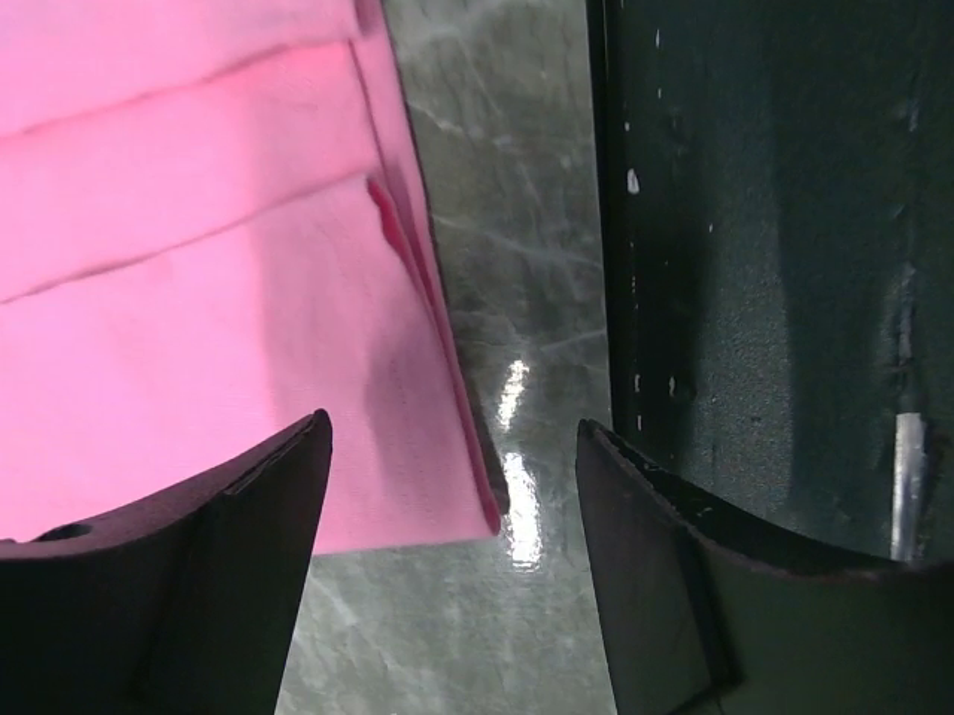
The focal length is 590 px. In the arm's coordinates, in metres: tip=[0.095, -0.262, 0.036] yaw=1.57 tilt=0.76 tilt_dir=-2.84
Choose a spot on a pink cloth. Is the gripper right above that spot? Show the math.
Pink cloth: pixel (219, 276)
Going straight down, the gripper lands at: (477, 408)
Gap right in the image ~ -0.085 m
Gap up in the image ~ 0.038 m
Image right, in the arm's axes = (cos(yaw), sin(yaw)) = (cos(1.57), sin(1.57)) = (0.001, 1.000)
Image up, in the arm's axes = (-sin(yaw), cos(yaw)) = (-1.000, 0.001)
Move = gap right * image right + gap up * image up = -0.085 * (0.001, 1.000) + 0.038 * (-1.000, 0.001) = (-0.038, -0.085) m
Goal = tip + move = (0.095, -0.262) + (-0.038, -0.085) = (0.057, -0.347) m
Distance to move = sqrt((-0.038)**2 + (-0.085)**2) = 0.093 m
Lined up (within 0.02 m)? 0.093 >= 0.02, so no
